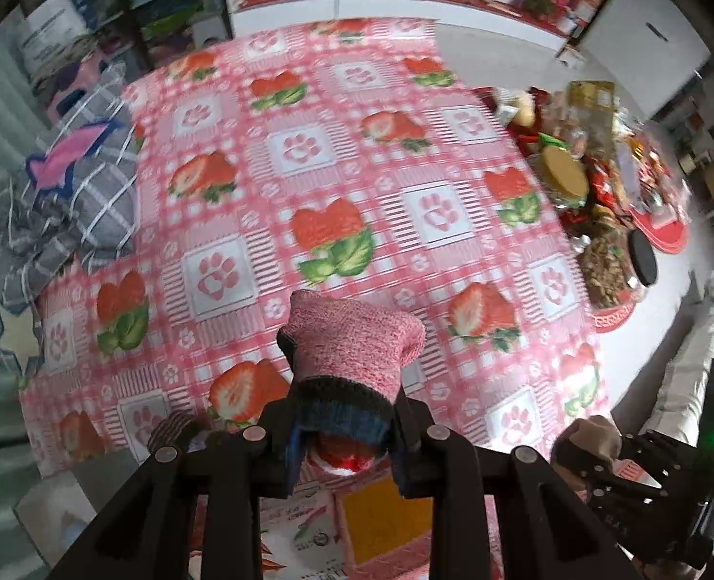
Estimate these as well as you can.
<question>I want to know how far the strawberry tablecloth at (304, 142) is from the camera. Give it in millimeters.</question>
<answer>319 millimeters</answer>
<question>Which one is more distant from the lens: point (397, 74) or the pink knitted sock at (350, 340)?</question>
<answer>point (397, 74)</answer>
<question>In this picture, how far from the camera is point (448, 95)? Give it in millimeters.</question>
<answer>371 millimeters</answer>
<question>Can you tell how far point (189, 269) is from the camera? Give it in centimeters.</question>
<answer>26.5 centimeters</answer>
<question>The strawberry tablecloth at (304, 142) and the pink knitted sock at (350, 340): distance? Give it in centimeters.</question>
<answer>30.4 centimeters</answer>
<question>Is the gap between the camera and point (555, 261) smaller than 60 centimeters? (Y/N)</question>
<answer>Y</answer>
